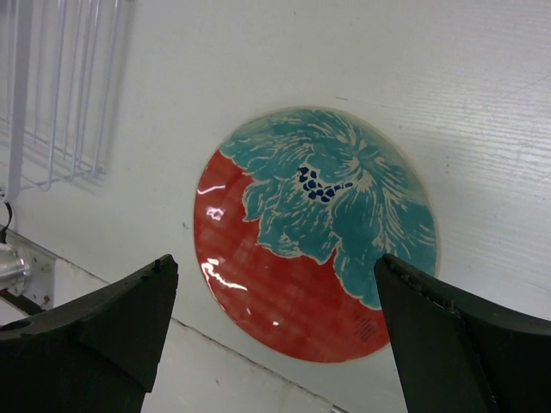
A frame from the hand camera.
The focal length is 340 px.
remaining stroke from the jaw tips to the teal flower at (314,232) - 93 mm
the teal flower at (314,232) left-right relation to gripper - Right
